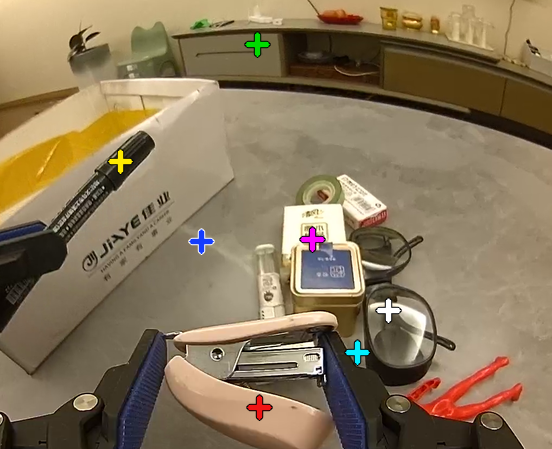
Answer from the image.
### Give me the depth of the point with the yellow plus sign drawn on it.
15cm.

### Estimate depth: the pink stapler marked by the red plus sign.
9cm.

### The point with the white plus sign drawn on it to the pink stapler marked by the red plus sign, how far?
15cm.

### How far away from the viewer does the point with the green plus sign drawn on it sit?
151cm.

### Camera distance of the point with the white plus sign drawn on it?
22cm.

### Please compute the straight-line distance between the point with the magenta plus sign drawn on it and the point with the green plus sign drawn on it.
155cm.

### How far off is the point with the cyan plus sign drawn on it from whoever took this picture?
22cm.

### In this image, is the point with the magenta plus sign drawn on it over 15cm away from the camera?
Yes.

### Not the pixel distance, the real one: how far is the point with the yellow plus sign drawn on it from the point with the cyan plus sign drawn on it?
20cm.

